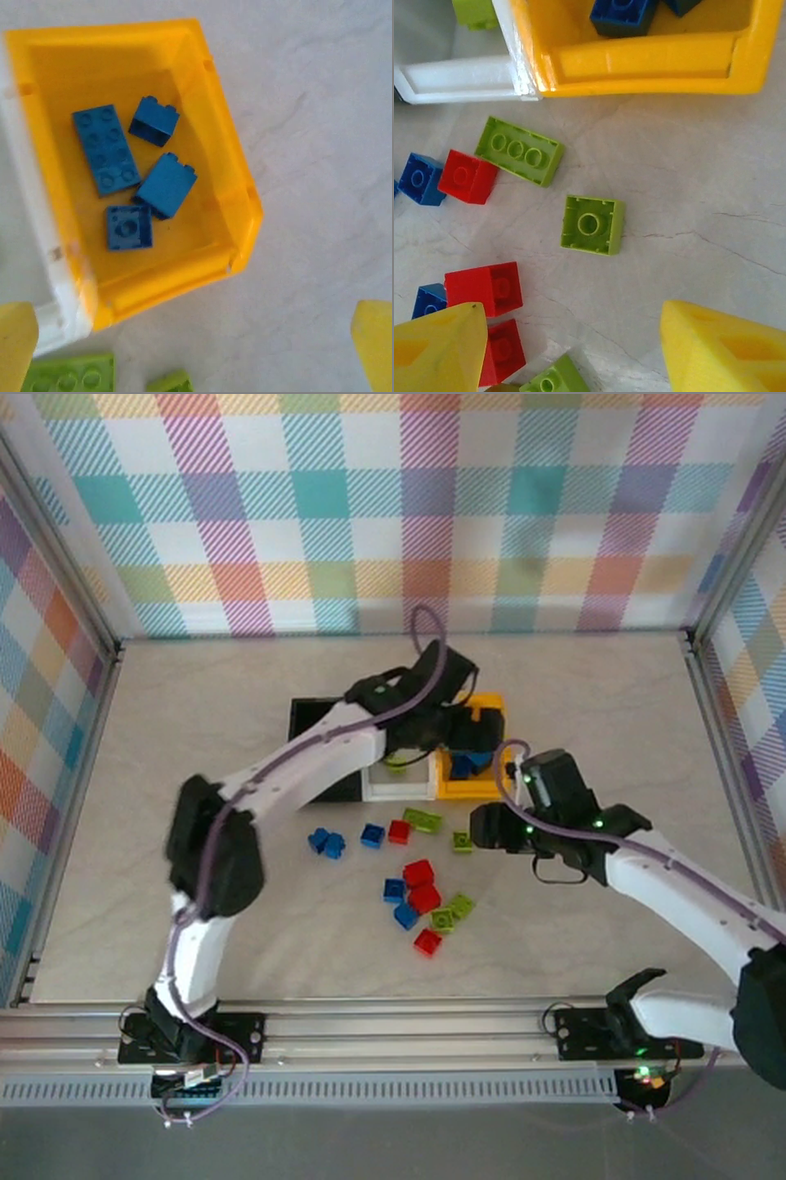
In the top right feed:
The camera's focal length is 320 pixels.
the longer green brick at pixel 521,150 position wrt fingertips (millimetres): left: 35, up: 1, forward: 151
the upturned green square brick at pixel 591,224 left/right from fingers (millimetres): right: 13
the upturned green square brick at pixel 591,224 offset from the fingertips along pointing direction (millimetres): 99
